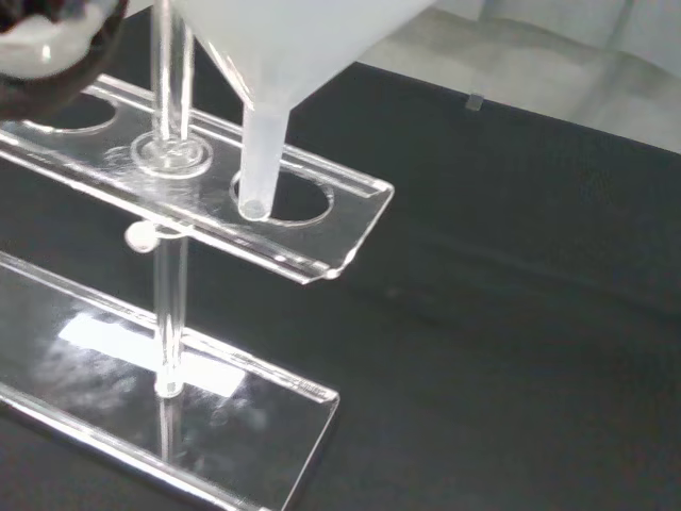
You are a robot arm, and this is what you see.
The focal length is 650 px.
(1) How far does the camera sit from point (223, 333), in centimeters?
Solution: Estimated at 47.1 cm.
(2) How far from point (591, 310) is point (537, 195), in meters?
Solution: Just about 0.175 m.
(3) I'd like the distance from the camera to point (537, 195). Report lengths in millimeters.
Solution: About 697 mm from the camera.
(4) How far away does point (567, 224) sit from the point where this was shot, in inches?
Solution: The camera is 26.1 in from point (567, 224).
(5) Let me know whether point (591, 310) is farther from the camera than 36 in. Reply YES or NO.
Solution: NO.
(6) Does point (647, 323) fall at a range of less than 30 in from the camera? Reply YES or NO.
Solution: YES.
